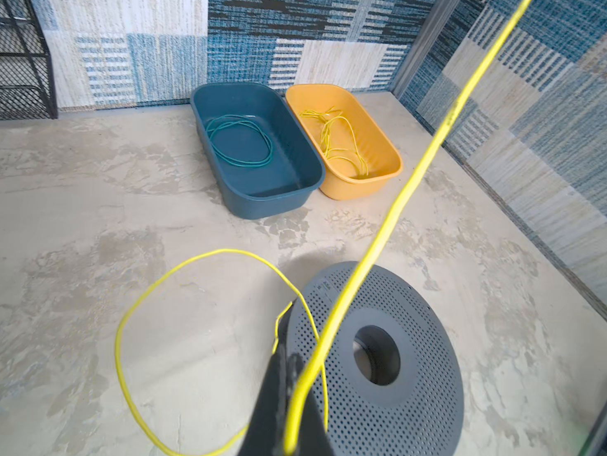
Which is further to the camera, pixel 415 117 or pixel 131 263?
pixel 415 117

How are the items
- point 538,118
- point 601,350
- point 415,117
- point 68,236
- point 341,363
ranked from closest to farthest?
point 341,363, point 68,236, point 601,350, point 538,118, point 415,117

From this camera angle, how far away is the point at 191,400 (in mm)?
287

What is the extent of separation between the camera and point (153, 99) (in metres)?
0.498

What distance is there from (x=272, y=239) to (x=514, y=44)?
64.1 centimetres

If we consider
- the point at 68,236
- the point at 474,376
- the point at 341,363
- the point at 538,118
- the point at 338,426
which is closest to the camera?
the point at 338,426

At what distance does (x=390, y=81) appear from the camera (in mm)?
803

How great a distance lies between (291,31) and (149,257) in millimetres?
482

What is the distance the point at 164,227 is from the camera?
1.219 ft

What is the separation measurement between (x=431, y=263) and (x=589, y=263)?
1.215 feet

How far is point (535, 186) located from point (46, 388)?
2.845ft

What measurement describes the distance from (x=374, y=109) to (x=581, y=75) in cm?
38.1

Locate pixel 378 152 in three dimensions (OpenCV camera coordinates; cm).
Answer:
(14.6, -14.2, 55.0)

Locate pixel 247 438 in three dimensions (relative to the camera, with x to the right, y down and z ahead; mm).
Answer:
(-13, 44, 64)

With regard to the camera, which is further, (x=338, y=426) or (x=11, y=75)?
(x=11, y=75)

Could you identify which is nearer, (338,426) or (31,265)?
(338,426)

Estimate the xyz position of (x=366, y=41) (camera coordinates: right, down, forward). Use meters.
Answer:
(0.149, -0.421, 0.653)

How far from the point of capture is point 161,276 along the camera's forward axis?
0.338m

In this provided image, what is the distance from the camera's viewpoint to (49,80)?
0.334m

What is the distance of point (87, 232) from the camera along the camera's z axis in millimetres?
335

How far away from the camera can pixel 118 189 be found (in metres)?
0.378

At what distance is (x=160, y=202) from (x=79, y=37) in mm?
261

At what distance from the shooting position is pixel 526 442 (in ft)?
1.259
